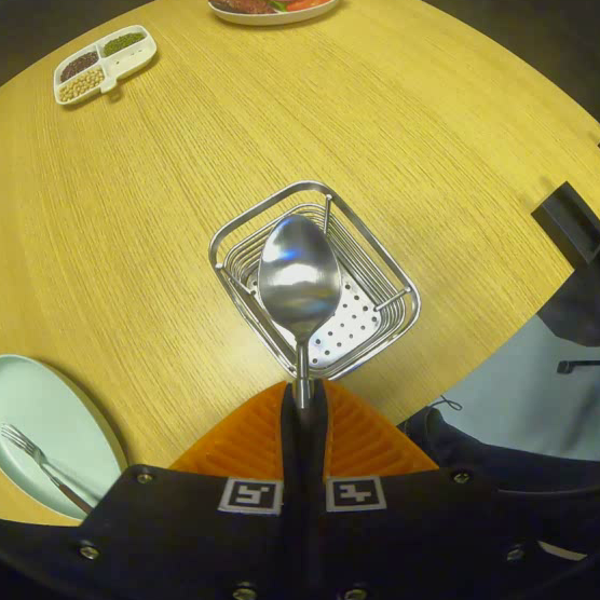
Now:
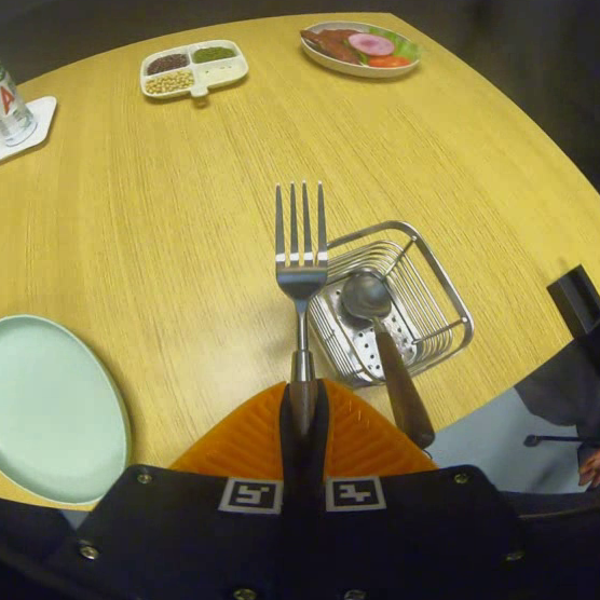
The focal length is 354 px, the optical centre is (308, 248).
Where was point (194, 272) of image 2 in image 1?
[134, 275]
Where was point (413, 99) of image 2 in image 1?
[341, 35]
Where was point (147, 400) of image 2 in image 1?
[123, 411]
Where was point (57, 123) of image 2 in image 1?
out of view
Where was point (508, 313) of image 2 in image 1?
[489, 252]
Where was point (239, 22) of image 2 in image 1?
[144, 5]
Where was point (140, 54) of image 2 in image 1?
[52, 64]
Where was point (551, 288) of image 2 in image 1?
[537, 214]
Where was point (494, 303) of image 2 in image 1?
[471, 246]
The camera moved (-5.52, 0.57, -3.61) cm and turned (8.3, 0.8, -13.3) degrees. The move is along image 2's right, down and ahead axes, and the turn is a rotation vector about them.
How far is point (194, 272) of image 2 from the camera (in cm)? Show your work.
Match in image 1: (134, 275)
Lens distortion: too large to triangulate
Depth by eye ≈ 29.9 cm
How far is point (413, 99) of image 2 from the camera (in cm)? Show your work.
Match in image 1: (341, 35)
Lens distortion: too large to triangulate
Depth by eye ≈ 45.9 cm
